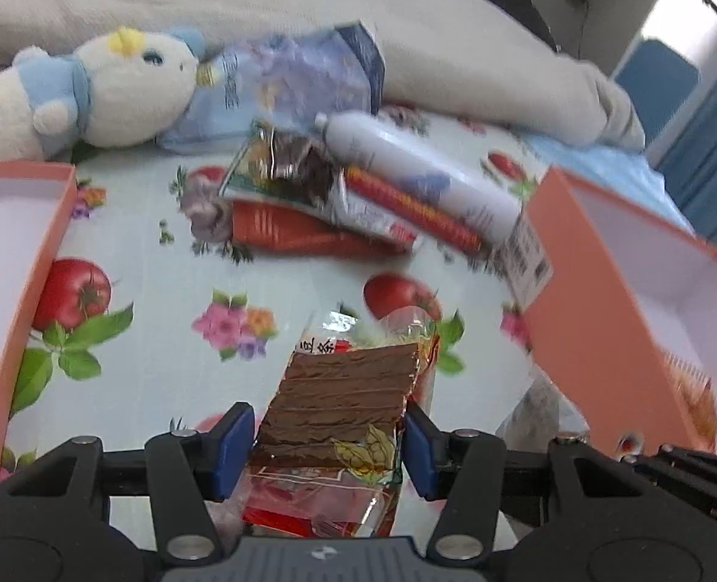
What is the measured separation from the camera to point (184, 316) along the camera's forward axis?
0.950ft

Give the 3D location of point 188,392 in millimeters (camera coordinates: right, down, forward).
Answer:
(-101, 61, 254)

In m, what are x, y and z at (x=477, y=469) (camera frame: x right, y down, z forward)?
(0.025, 0.036, 0.086)

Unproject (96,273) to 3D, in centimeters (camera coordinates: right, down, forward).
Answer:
(-18.5, -1.4, 28.5)

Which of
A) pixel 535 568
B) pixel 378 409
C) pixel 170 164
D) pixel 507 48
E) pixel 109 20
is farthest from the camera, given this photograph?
pixel 507 48

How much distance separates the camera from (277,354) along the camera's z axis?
0.296 m

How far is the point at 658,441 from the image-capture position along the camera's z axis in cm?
22.6

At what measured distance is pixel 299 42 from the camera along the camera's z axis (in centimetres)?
46.4

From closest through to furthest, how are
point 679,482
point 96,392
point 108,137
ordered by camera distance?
point 679,482 < point 96,392 < point 108,137

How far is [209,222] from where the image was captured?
35.7cm

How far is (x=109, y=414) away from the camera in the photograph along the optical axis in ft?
0.739

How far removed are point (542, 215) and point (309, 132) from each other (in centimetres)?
25.6

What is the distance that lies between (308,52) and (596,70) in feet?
2.526

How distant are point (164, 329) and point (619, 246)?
0.482 m

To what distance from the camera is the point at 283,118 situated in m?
0.459

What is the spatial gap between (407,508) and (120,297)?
0.233 metres

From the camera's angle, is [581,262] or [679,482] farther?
[581,262]

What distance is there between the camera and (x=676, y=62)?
1369 mm

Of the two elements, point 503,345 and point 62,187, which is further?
point 503,345

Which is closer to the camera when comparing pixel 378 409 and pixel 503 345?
pixel 378 409

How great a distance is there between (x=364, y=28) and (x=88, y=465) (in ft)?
1.684

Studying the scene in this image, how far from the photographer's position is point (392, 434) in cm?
13.2

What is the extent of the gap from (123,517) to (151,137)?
0.326m
